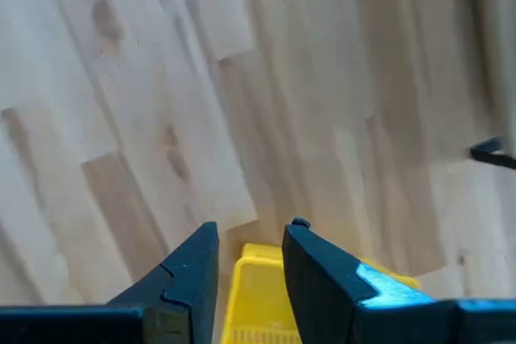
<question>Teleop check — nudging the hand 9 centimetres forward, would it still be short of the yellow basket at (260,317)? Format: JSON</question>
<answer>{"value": true}</answer>
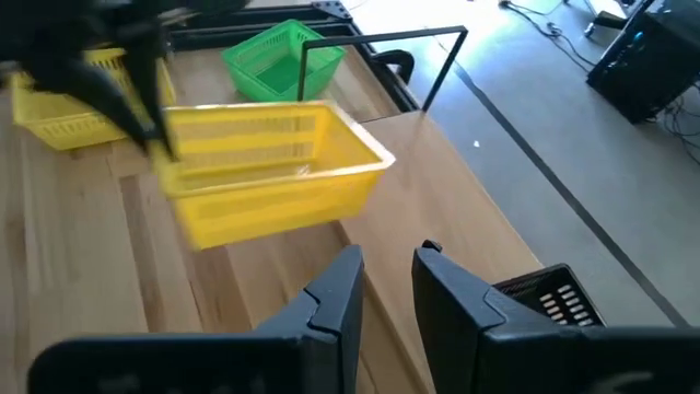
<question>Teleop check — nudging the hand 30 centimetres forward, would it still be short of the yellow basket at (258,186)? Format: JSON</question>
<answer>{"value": false}</answer>
